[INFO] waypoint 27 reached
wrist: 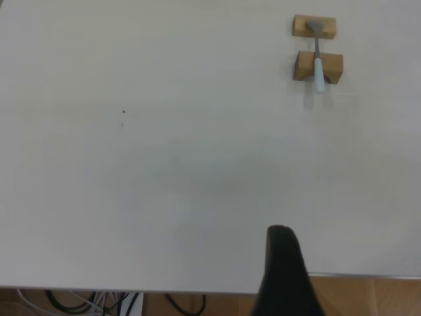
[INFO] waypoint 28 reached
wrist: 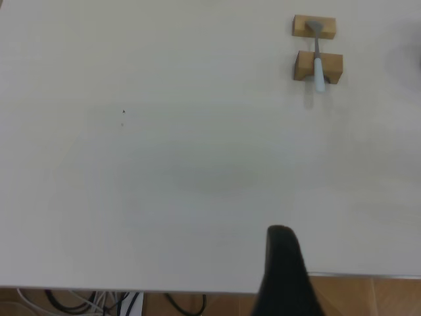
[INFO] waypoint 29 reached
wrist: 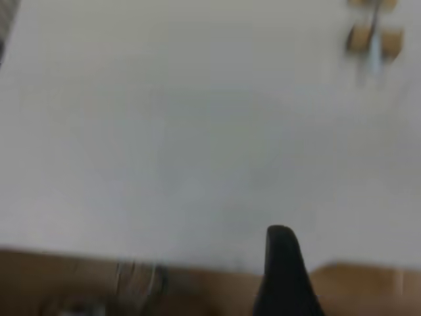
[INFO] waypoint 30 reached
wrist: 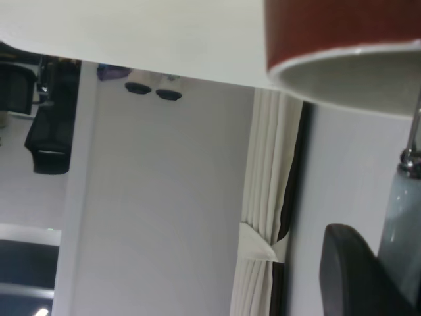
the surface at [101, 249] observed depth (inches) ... 64.1
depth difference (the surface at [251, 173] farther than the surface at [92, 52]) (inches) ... 27.2
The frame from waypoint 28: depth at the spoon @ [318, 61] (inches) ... 21.5
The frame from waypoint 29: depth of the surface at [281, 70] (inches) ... 20.8
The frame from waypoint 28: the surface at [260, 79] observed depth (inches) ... 22.8
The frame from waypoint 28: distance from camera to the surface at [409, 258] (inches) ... 18.7
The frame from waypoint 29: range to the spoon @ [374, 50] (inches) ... 19.1
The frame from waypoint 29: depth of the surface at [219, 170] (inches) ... 19.5
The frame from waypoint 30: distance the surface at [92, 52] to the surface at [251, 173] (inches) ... 30.2
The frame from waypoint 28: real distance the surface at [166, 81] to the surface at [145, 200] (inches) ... 7.0
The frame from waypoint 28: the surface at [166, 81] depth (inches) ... 22.7
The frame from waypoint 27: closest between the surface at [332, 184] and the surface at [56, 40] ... surface at [332, 184]
